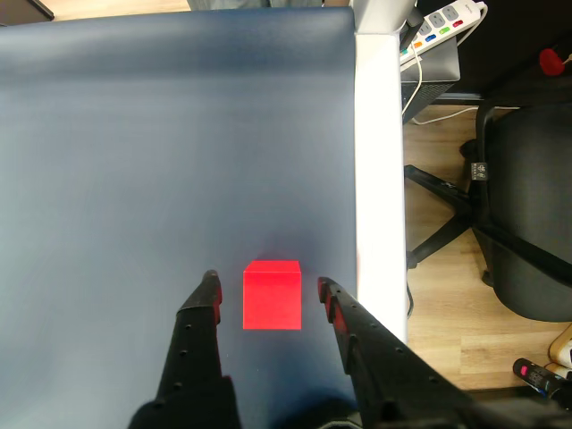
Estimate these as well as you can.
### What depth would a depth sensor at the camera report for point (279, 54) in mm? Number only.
197

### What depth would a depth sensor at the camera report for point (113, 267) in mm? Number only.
200

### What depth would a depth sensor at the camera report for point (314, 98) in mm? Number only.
197

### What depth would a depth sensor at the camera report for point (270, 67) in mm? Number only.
198

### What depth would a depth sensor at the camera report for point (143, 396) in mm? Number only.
199

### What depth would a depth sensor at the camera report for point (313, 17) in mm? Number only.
197

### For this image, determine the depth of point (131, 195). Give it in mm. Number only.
200

